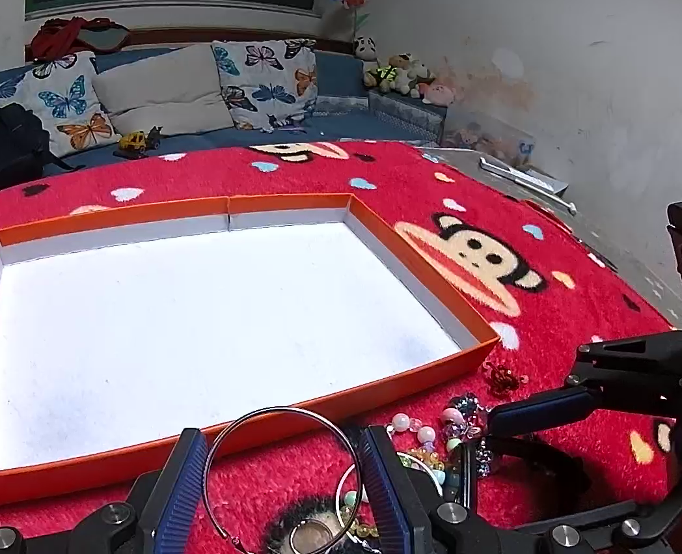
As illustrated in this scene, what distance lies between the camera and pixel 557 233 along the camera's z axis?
50.8 centimetres

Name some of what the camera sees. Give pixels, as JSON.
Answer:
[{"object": "thin silver hoop", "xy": [282, 469]}]

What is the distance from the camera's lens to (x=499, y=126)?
6.228ft

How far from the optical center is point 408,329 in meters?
0.272

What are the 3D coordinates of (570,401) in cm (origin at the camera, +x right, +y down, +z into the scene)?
(11.2, 5.4, 16.3)

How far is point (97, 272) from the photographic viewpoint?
9.34 inches

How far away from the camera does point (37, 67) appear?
1098mm

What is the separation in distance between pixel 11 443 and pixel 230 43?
196.3cm

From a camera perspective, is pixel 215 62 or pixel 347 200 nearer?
pixel 347 200

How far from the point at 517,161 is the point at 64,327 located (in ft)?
6.620

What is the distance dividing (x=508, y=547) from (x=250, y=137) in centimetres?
173.6

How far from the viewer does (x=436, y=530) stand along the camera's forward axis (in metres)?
0.072

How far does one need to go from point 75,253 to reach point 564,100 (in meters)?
2.151

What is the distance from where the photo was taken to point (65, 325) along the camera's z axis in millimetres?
194

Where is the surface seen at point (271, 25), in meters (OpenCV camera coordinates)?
(-0.416, -1.795, 2.400)

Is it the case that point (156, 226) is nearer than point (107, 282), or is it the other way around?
point (107, 282)

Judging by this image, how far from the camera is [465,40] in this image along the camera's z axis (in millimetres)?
1944

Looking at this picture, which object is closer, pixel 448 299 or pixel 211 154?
pixel 448 299
